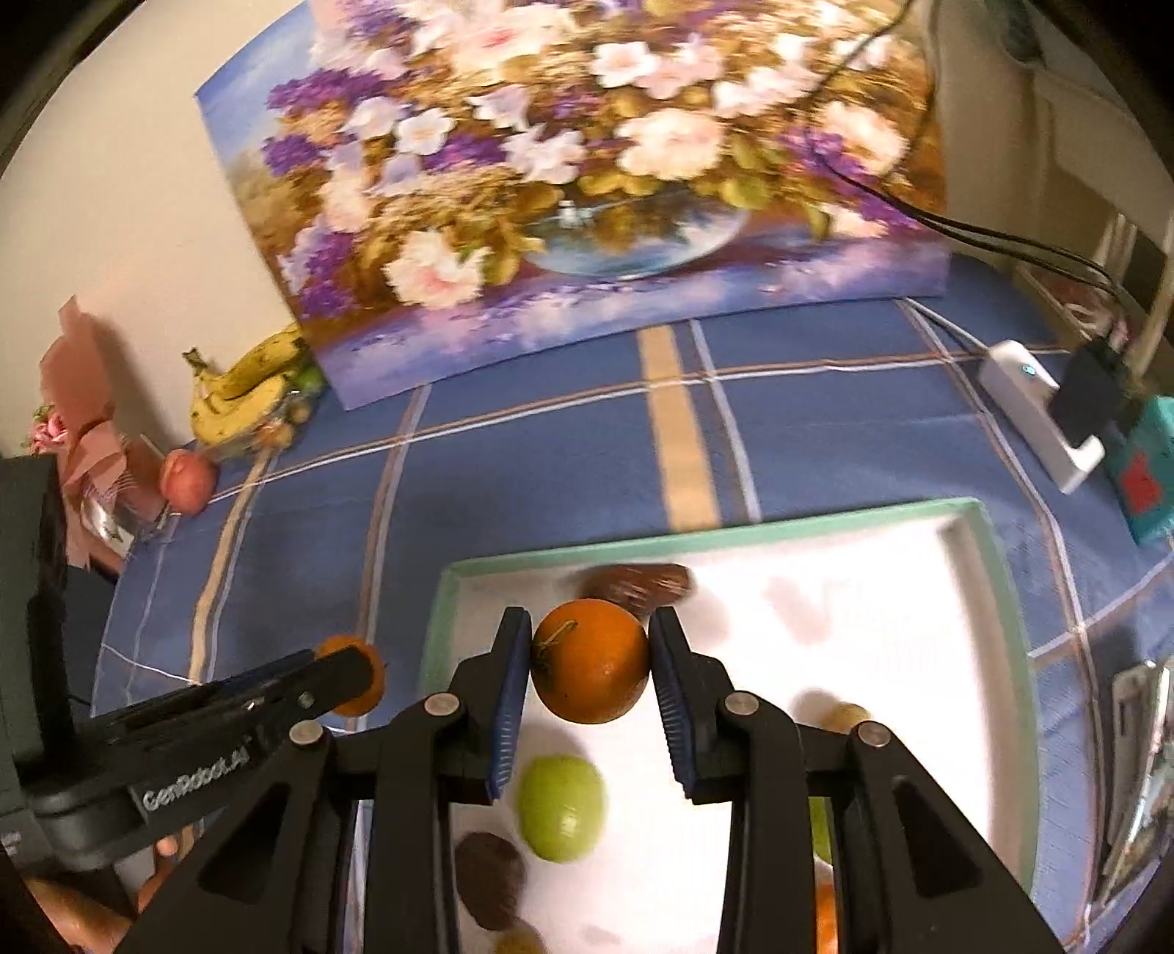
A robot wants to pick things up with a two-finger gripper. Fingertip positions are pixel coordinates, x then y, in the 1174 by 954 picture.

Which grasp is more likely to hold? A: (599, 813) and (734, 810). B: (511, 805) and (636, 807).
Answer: B

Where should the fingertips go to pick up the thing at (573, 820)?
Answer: [[512, 804], [635, 810]]

